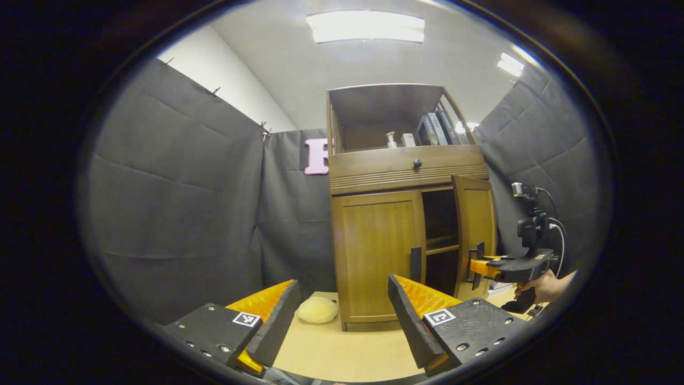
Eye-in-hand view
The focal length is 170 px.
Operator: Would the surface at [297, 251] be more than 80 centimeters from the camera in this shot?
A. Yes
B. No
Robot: A
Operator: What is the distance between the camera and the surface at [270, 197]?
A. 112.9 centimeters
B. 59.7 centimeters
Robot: A
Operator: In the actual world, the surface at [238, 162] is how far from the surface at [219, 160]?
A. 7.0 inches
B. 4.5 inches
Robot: A
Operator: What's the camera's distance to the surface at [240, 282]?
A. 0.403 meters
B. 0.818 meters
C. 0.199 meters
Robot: B
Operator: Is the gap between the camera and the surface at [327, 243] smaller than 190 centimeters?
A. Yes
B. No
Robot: A
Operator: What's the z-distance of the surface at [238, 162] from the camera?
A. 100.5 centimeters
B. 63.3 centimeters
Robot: A
